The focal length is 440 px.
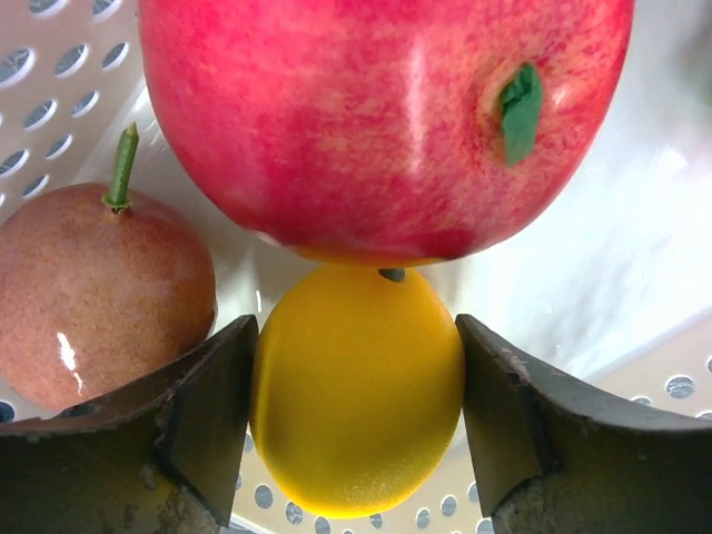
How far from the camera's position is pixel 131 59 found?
0.10 m

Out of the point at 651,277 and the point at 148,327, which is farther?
the point at 651,277

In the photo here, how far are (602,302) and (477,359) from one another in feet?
0.24

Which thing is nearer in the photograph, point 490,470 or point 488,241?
point 488,241

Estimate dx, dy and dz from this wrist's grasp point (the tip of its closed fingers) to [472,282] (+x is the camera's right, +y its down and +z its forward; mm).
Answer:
(41, -14, 3)

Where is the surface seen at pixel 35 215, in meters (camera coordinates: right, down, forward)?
(-0.074, -0.012, 0.097)

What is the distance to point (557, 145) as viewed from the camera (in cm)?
6.1

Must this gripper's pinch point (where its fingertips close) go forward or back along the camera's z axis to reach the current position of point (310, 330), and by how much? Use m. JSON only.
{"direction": "back", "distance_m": 0.044}

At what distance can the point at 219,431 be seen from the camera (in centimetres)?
9.9

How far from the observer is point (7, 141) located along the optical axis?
87 mm

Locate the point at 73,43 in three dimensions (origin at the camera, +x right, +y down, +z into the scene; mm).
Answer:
(-55, -42, 82)

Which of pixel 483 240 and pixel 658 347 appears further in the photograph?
pixel 658 347

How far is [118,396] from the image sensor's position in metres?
0.08

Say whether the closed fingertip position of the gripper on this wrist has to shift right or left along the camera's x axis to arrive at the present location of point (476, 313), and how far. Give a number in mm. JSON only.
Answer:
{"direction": "right", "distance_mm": 44}

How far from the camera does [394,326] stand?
0.346 ft

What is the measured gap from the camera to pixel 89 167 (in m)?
0.12

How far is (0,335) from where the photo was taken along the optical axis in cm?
9.5

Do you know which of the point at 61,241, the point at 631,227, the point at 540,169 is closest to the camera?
the point at 540,169

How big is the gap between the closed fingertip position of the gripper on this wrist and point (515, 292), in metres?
0.06

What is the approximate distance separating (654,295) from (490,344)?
84 mm

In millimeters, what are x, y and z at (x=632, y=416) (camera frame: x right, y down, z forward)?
(40, 22, 63)

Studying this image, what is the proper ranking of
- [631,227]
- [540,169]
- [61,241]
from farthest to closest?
1. [631,227]
2. [61,241]
3. [540,169]

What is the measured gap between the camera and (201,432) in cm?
8.8

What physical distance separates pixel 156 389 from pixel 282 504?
0.10m

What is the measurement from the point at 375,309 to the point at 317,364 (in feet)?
0.06

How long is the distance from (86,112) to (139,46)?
0.069 ft

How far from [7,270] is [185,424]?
55mm
